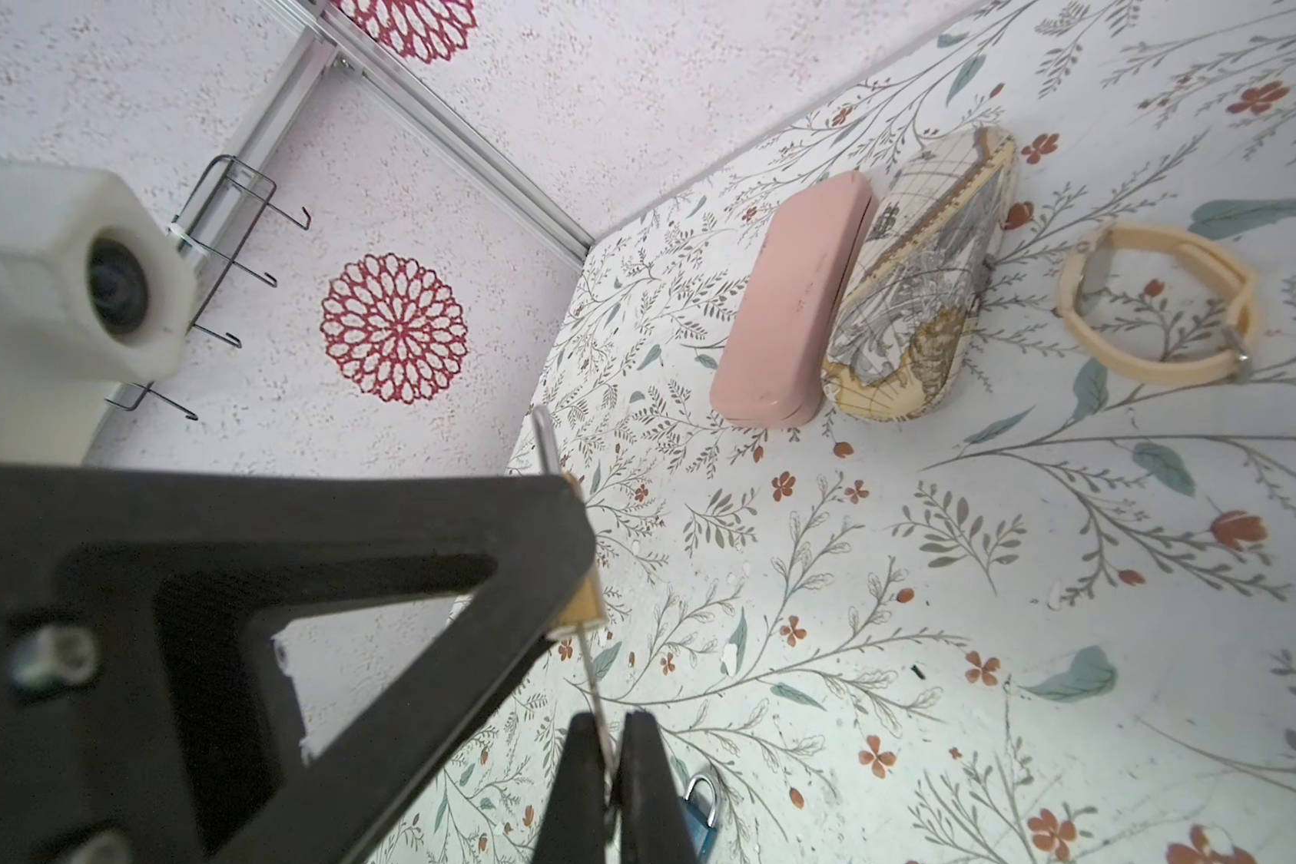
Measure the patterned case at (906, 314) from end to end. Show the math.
Actual size ≈ 15.7 cm
Edges: (872, 418), (968, 131)
Size in pixels = √((968 - 872)² + (418 - 131)²) = 303 px
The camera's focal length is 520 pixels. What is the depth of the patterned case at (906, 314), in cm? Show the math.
Distance from the camera = focal length · actual size / size in pixels = 520 · 15.7 / 303 = 26.9 cm
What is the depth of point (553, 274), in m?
0.766
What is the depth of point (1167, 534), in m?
0.179
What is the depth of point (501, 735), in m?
0.418
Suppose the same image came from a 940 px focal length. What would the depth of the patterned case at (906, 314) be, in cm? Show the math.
Distance from the camera = focal length · actual size / size in pixels = 940 · 15.7 / 303 = 48.7 cm
